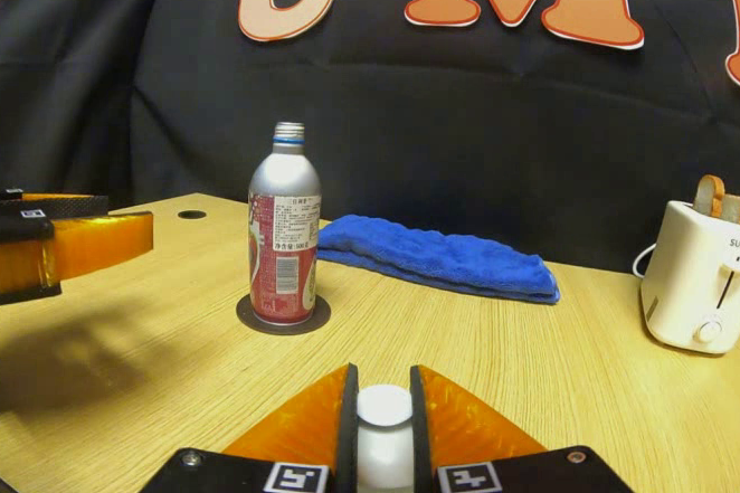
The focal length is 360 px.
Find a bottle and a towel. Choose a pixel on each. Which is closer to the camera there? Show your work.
Bottle: pixel (284, 191), depth ≈ 27.4 cm
Towel: pixel (463, 264), depth ≈ 45.2 cm
Depths: 27.4 < 45.2
Answer: bottle
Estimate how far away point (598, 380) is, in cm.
24.2
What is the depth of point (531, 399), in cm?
22.9
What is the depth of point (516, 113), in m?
0.47
